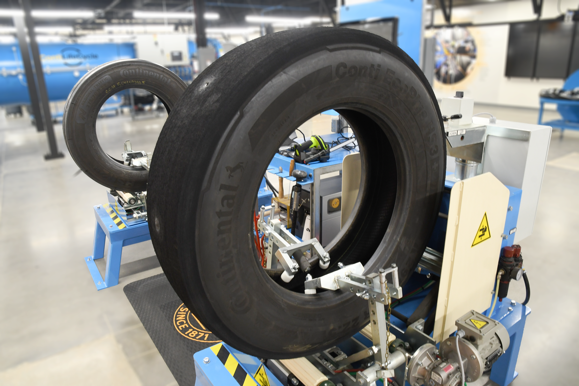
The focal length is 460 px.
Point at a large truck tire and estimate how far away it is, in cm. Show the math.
Position in the image: (238, 164)
Edges: (203, 321), (381, 39)
Size in pixels = √((381 - 203)² + (321 - 39)²) = 333 px
Real size ≈ 90.3 cm
Distance = focal length · real size / size in pixels = 460 · 90.3 / 333 = 124.7 cm
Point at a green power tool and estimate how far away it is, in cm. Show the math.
Position in the image: (311, 150)
Edges: (293, 153), (328, 147)
Size in pixels = √((328 - 293)² + (153 - 147)²) = 36 px
Real size ≈ 21.9 cm
Distance = focal length · real size / size in pixels = 460 · 21.9 / 36 = 279.8 cm
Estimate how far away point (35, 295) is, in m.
2.881
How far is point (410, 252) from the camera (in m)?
1.572
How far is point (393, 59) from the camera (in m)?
1.353
